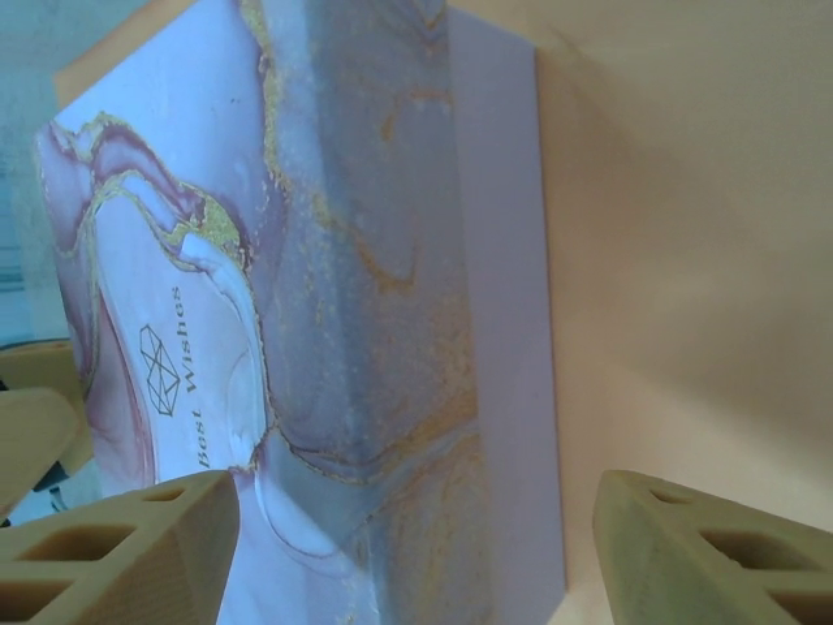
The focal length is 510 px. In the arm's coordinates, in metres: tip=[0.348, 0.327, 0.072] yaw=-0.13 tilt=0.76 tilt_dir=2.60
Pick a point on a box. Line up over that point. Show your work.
Box: at (353, 261)
Where the gripper would land: (424, 504)
Error right in the image ≈ 0.001 m
Error up in the image ≈ 0.046 m
Image right, in the arm's axes = (cos(yaw), sin(yaw)) = (cos(-0.13), sin(-0.13)) = (0.992, -0.130)
Image up, in the arm's axes = (-sin(yaw), cos(yaw)) = (0.130, 0.992)
Move = error right × image right + error up × image up = 0.001 × (0.992, -0.130) + 0.046 × (0.130, 0.992) = (0.007, 0.046) m
New position = tip + move = (0.348, 0.327) + (0.007, 0.046) = (0.355, 0.373) m
Length of the move = √(0.007² + 0.046²) = 0.047 m
Lined up before the move (within 0.02 m)? 0.047 ≥ 0.02, so no
